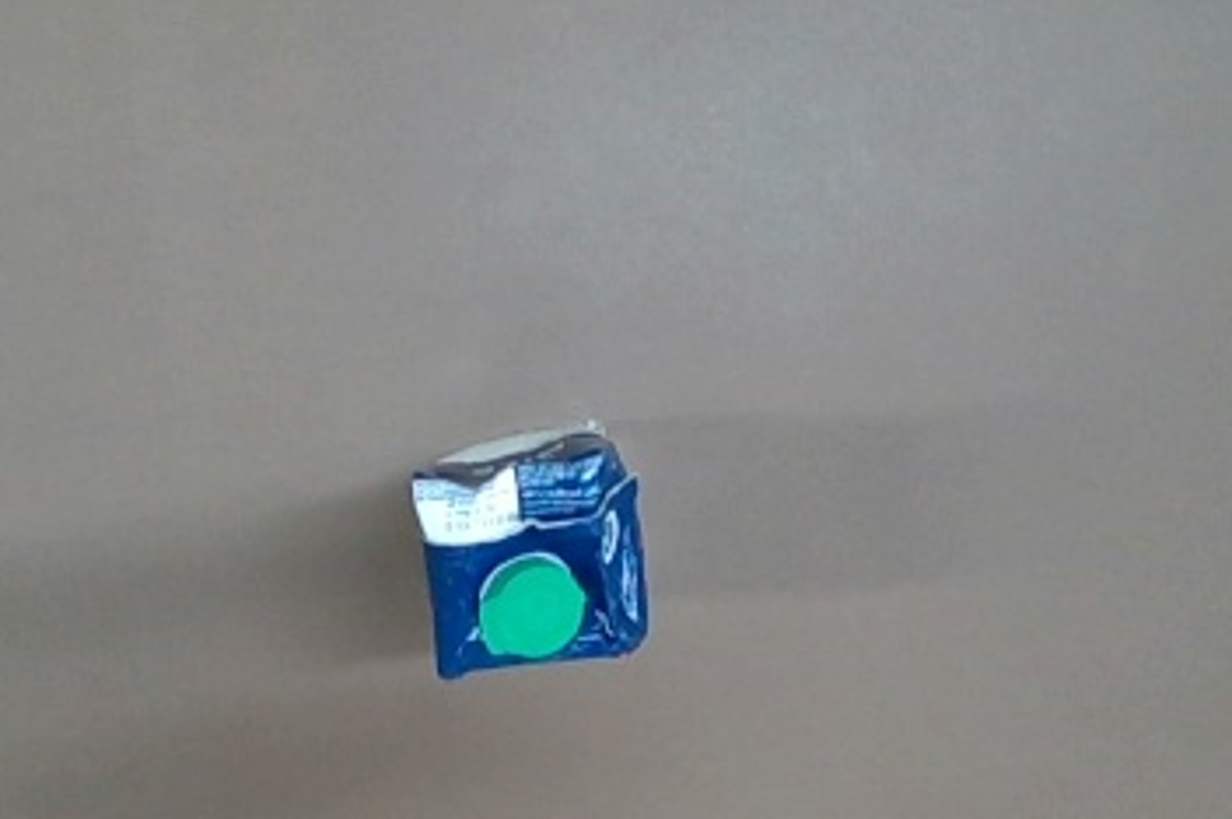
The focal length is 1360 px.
### How wide does the green cap measure?
approx. 3.3 cm

